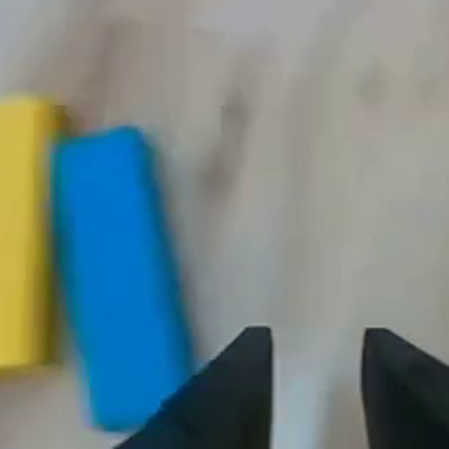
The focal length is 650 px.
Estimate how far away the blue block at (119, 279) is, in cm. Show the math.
Real span: about 2.6 cm
Endpoints: (64, 291), (173, 268)
Span in pixels = sqrt((173 - 64)^2 + (291 - 268)^2) = 111 px
Distance = focal length * real span / span in pixels = 650 * 2.6 / 111 = 15.2 cm
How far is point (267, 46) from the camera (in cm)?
17.7
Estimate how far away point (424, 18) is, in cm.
17.1
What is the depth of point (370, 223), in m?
0.16
